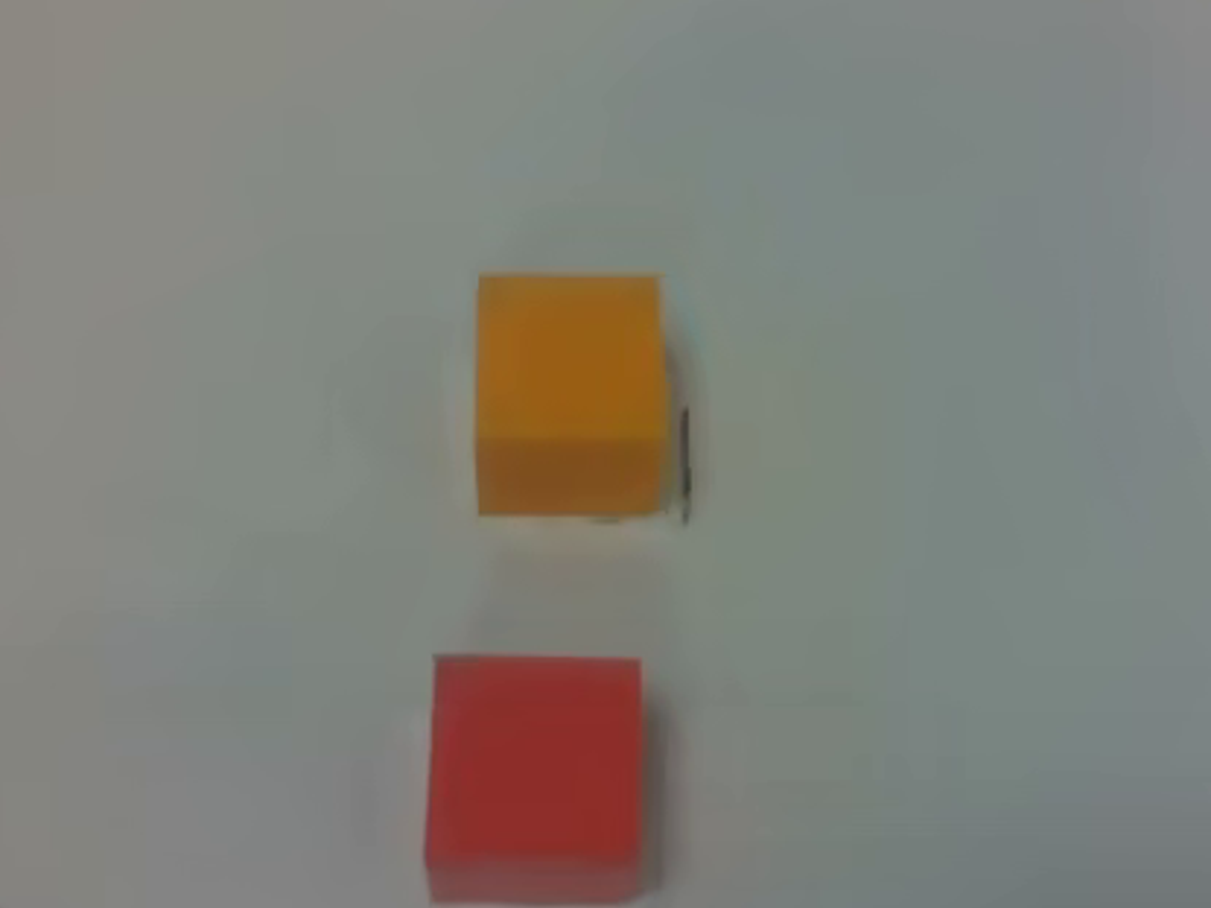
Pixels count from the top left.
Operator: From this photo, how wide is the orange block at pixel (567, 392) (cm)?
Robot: About 4.0 cm.
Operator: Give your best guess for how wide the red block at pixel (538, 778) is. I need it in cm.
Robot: 4.1 cm
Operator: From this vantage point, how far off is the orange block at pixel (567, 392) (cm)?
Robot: About 36.3 cm from the camera.
